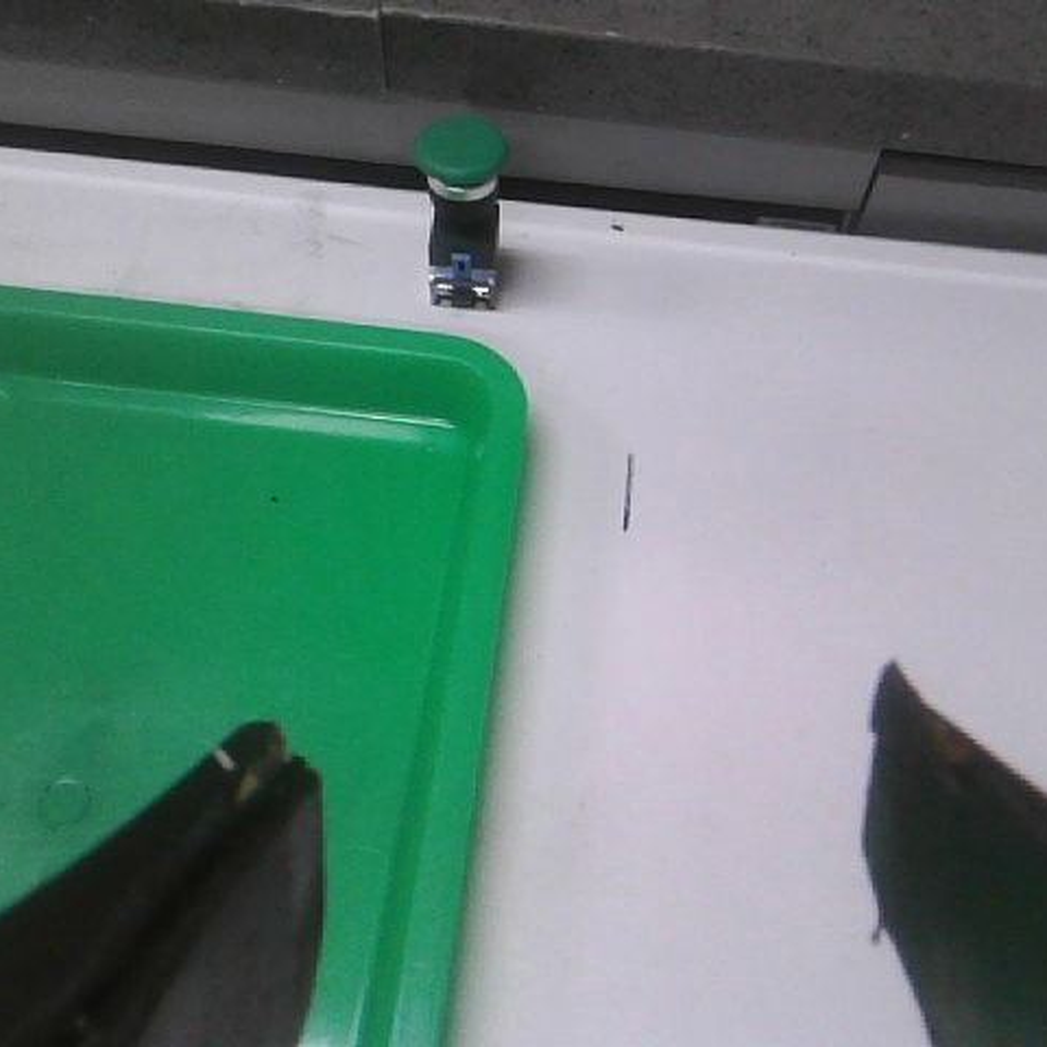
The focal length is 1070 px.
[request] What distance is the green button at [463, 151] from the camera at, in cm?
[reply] Approximately 43.3 cm.
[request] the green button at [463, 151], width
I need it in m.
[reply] Maybe 0.037 m.
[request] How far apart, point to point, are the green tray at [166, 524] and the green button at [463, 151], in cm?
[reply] Roughly 18.7 cm in a straight line.
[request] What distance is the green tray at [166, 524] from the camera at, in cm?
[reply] That's 40.7 cm.
